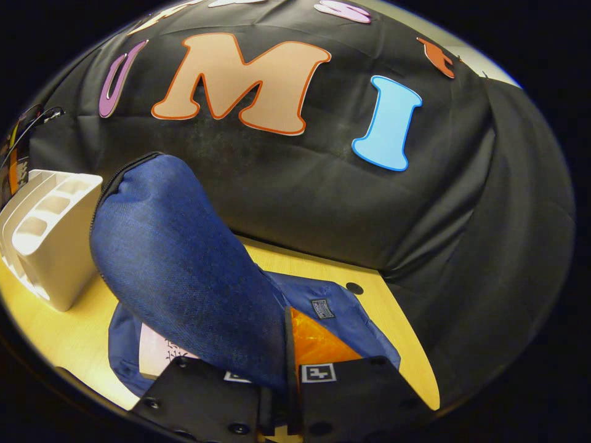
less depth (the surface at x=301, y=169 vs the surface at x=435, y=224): The surface at x=301, y=169.
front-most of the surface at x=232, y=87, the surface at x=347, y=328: The surface at x=347, y=328.
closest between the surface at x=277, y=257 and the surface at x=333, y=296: The surface at x=333, y=296.
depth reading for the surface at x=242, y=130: 0.394 m.
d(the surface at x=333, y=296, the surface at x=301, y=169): 0.326 m.
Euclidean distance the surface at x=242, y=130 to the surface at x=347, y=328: 0.492 m.
